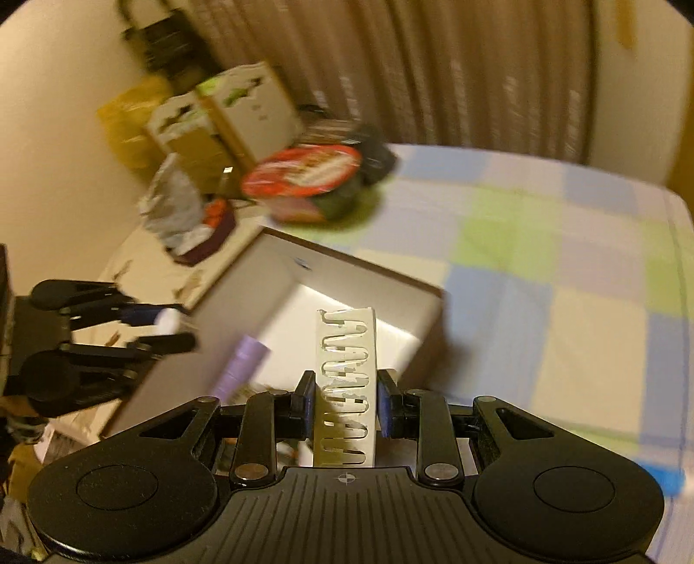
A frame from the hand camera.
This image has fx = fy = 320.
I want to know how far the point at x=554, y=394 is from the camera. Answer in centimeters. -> It's about 29.2 cm away.
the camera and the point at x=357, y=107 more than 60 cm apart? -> yes
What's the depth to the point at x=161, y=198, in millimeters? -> Looks like 990 mm.
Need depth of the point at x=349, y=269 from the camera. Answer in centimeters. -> That's 33.6 cm.
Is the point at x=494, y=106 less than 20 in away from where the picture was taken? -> no
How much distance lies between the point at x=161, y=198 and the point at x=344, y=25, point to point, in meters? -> roughly 1.061 m
